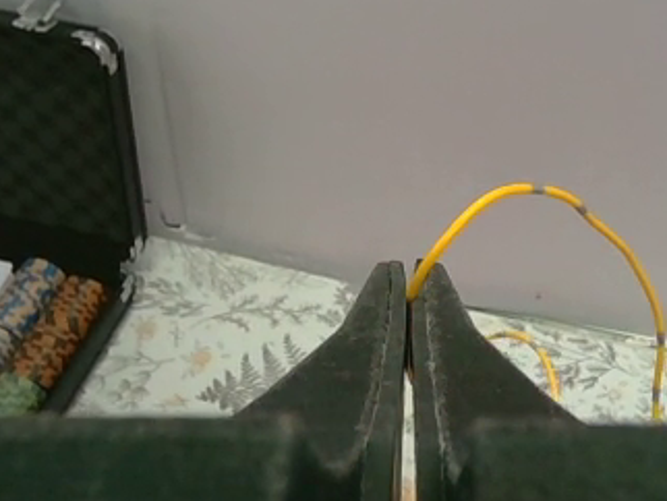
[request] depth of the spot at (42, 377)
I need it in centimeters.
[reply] 64.7cm
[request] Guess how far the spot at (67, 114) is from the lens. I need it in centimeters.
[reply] 64.9cm
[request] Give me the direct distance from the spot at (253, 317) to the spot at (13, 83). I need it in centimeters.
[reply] 26.9cm
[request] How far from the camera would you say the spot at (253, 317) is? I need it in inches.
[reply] 28.3in
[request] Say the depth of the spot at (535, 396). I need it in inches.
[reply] 3.5in
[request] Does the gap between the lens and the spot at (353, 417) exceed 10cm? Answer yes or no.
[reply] No
